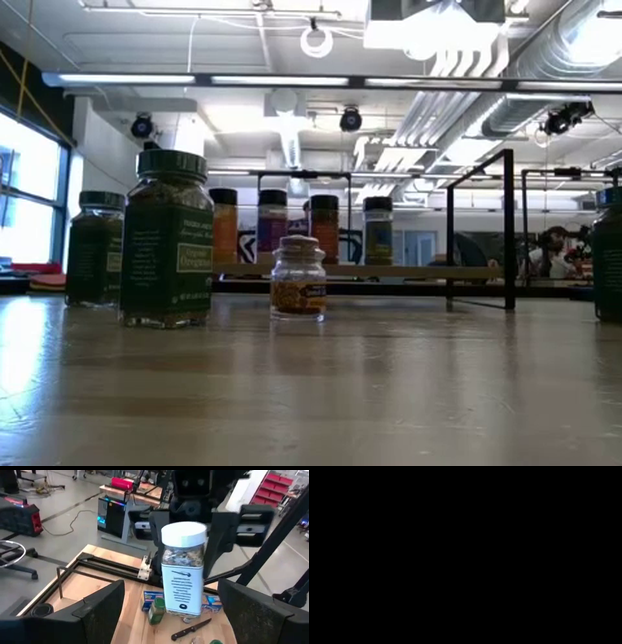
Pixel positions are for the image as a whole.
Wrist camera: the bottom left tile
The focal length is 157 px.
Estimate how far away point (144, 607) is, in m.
0.601
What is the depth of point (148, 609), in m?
0.606
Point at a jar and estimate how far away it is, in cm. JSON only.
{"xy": [183, 567], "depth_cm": 15.0}
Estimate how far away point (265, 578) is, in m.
2.621
